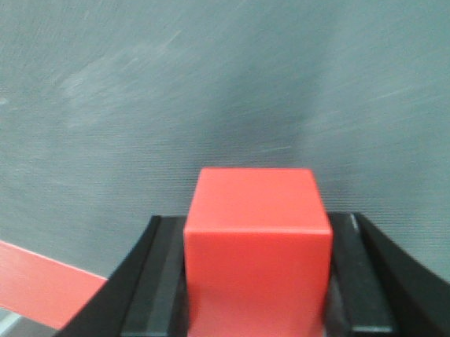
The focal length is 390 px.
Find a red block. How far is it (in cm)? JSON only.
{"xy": [257, 231], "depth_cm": 8.7}
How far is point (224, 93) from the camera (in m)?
0.23
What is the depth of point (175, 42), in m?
0.23
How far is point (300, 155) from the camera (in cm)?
21.8
